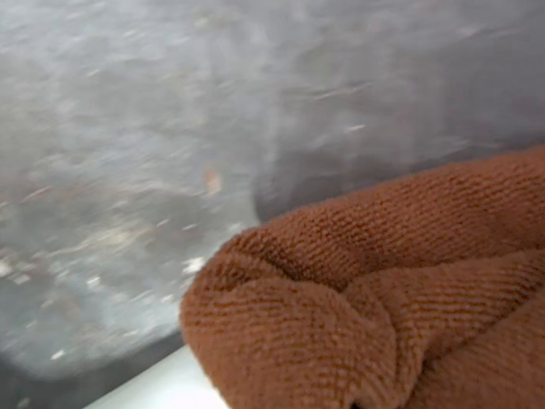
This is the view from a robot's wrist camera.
Taking 0.06 m as the threshold, is pixel <171, 216> beyond it from the camera?
A) Yes B) No
=> A) Yes
what depth is pixel <47, 336> at
A) 0.05 m B) 0.13 m C) 0.08 m
=> B) 0.13 m
Depth to pixel <523, 133>, please.
A) 0.09 m B) 0.21 m C) 0.06 m D) 0.14 m
=> A) 0.09 m
How much is the distance from pixel <171, 216> to pixel <523, 133>?
A) 0.09 m B) 0.14 m C) 0.22 m D) 0.33 m
=> A) 0.09 m
What is the Euclidean distance between pixel <78, 183> and pixel <383, 62>?
A) 0.09 m B) 0.32 m C) 0.14 m D) 0.21 m
=> A) 0.09 m
